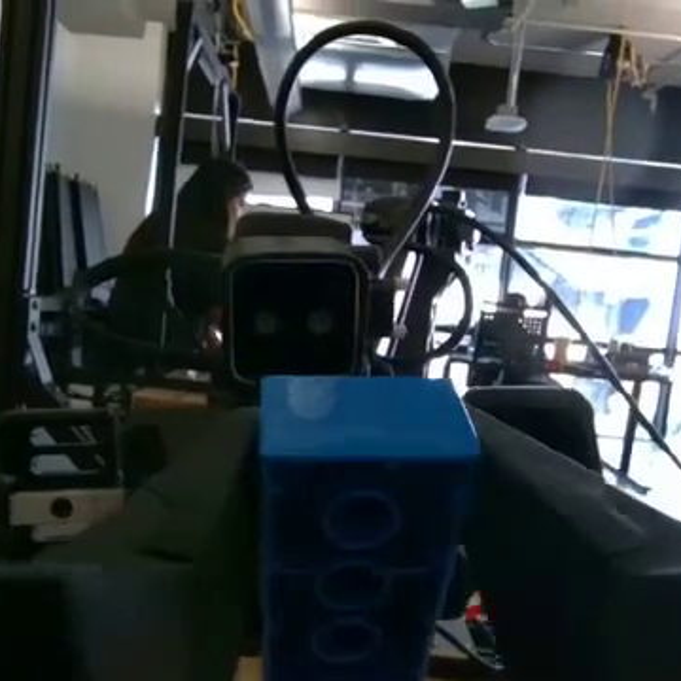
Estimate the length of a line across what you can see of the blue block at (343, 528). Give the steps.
Physical size ≈ 2.9 cm
Edge pixels: (261, 528), (458, 528)
Size in the image = 458 - 261 = 197 px
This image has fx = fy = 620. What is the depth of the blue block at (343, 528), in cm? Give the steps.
Distance = focal length × physical size / size in the image = 620 × 2.9 / 197 = 9.1 cm
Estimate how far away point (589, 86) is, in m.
3.931
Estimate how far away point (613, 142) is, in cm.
395.4
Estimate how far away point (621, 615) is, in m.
0.058
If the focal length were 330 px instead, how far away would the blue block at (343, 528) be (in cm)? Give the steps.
Distance = focal length × physical size / size in the image = 330 × 2.9 / 197 = 4.9 cm
